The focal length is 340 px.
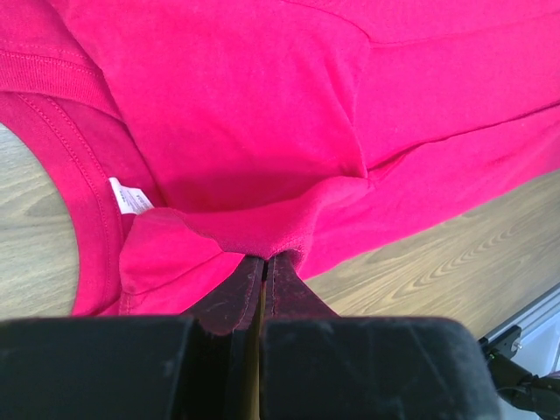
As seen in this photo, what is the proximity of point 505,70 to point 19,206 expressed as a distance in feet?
1.523

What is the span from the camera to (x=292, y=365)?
31 mm

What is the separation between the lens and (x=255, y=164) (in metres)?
0.259

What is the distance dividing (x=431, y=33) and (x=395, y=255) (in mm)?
224

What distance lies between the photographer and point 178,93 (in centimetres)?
21.3

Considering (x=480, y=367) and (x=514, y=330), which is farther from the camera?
(x=514, y=330)

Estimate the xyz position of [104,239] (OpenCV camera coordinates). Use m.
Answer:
(-0.116, 0.016, 0.222)

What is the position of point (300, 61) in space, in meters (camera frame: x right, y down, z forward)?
(0.013, -0.110, 0.246)

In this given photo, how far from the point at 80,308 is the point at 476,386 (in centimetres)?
25.4

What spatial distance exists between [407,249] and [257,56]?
272mm

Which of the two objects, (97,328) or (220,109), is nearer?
(97,328)

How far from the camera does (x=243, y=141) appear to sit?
0.812 feet

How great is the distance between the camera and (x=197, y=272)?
23.7 centimetres

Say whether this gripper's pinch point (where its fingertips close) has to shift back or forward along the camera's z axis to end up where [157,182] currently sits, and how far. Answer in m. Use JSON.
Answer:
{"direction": "forward", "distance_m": 0.076}

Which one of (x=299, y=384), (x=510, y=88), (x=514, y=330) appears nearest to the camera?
(x=299, y=384)

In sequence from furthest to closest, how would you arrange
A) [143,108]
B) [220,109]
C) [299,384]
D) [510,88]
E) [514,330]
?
[514,330]
[510,88]
[220,109]
[143,108]
[299,384]

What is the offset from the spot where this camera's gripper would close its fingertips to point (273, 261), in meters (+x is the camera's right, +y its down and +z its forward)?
(0.003, 0.000, -0.030)

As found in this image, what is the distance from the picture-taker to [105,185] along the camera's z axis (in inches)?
8.38

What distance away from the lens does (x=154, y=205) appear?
9.15 inches

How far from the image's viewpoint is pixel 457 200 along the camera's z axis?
0.390 meters

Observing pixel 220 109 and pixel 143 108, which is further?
pixel 220 109

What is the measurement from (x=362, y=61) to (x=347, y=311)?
0.818 ft

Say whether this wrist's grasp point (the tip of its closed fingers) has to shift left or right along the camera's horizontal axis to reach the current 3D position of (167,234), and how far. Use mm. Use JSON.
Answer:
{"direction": "left", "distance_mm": 68}

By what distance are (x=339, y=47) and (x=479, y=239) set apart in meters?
0.348

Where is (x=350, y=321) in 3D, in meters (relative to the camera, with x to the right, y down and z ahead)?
(0.007, 0.010, 0.033)

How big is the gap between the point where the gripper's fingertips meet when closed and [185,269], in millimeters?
105

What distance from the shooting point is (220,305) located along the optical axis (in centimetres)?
8.2
